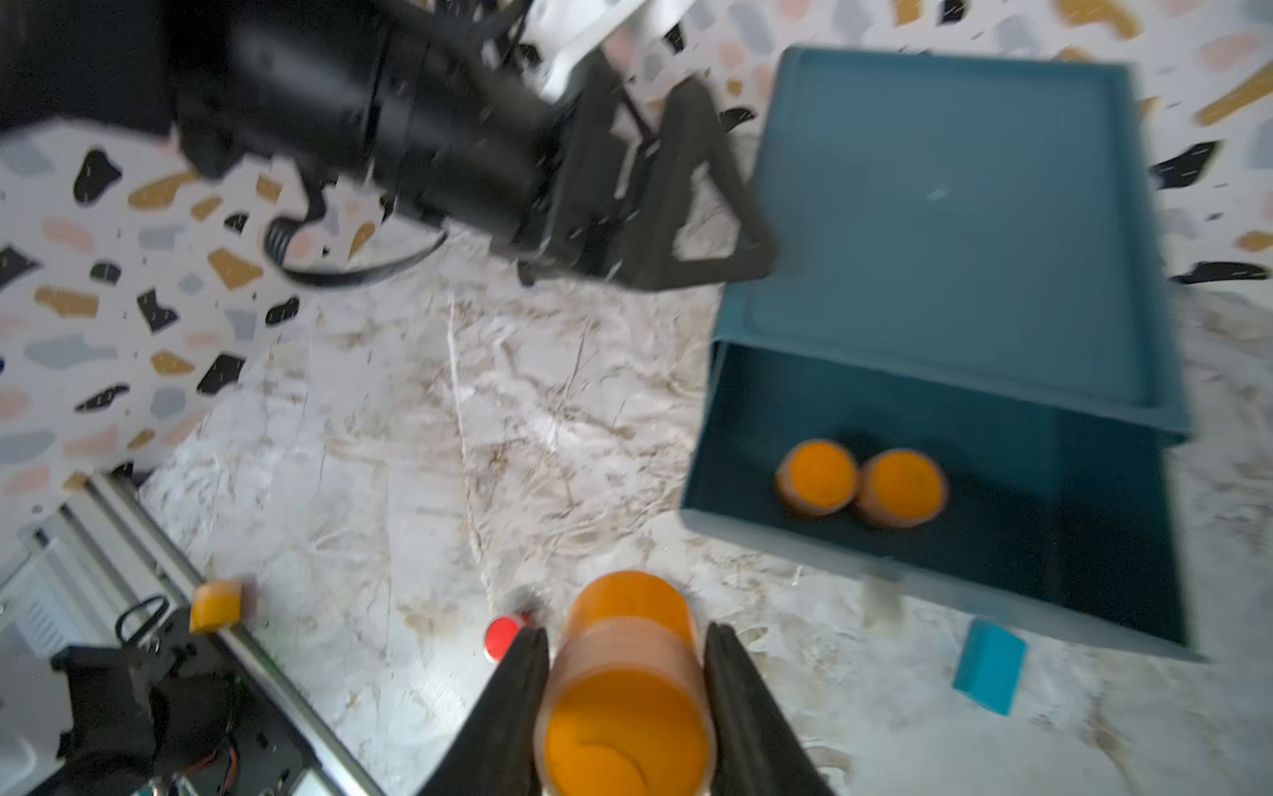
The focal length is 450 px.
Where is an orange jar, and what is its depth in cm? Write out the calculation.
Pixel: (625, 736)
Opposite edges: (547, 683), (703, 683)
Size in the image = 703 - 547 = 156 px
Physical size ≈ 2.6 cm
Depth = focal length * physical size / size in the image = 450 * 2.6 / 156 = 7.5 cm
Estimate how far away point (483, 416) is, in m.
0.468
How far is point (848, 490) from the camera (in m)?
0.213
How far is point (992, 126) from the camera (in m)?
0.243
